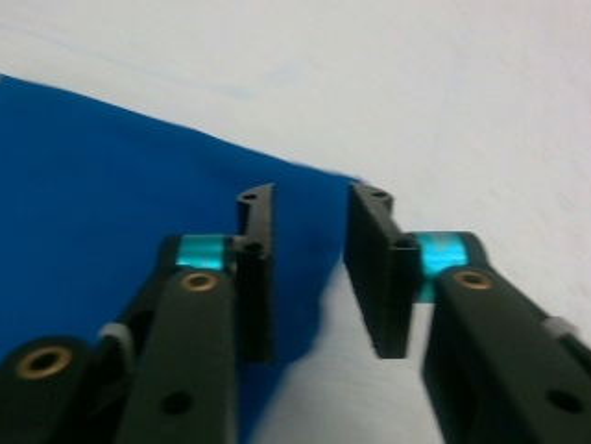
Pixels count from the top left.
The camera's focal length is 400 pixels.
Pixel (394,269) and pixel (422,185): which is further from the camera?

pixel (422,185)

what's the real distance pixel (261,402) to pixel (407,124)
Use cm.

12.0 cm

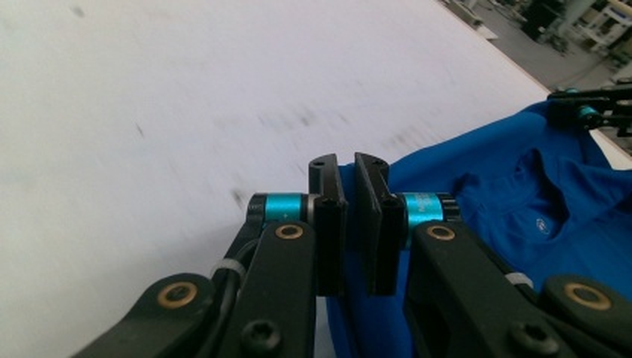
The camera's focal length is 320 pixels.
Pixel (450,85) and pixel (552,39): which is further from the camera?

pixel (552,39)

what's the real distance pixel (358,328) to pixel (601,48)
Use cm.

601.4 cm

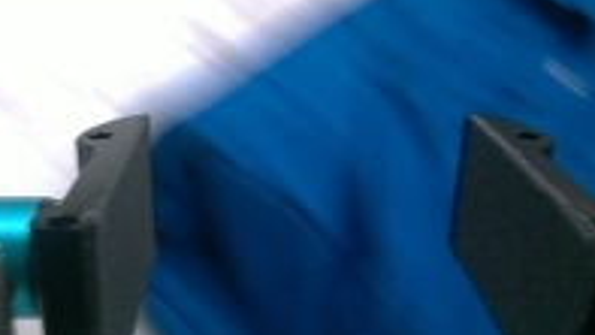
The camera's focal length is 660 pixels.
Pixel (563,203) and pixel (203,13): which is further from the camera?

pixel (203,13)

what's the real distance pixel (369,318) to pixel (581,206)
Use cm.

9.8 cm

